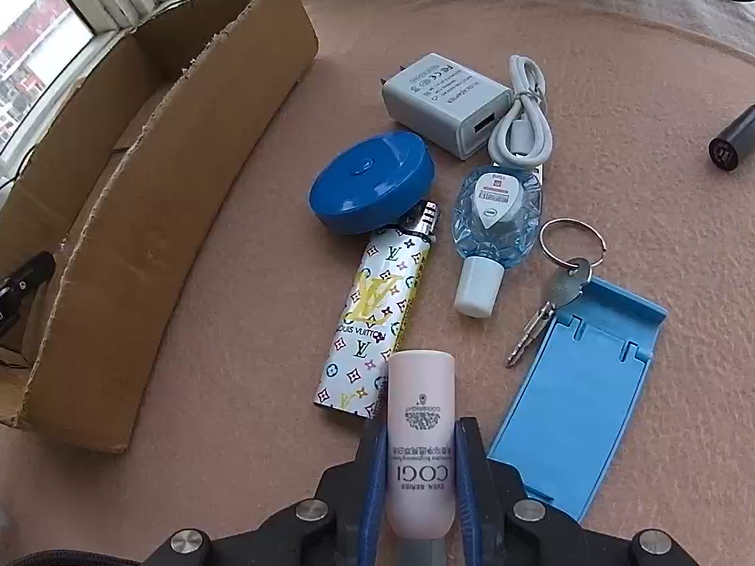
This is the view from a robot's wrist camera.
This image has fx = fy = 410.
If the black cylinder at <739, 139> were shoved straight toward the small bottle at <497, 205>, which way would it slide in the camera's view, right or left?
Left

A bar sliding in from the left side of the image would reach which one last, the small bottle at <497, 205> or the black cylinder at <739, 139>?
The black cylinder

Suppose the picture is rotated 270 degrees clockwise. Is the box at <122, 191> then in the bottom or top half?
Bottom

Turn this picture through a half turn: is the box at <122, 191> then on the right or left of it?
Right

